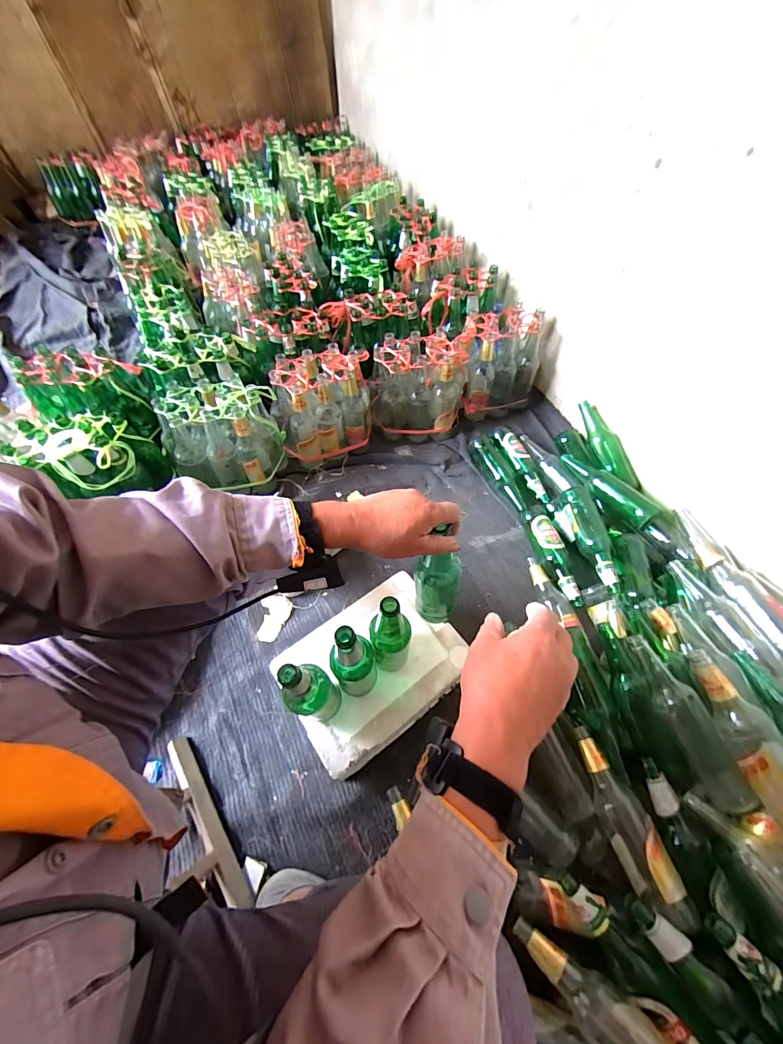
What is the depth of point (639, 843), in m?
0.594
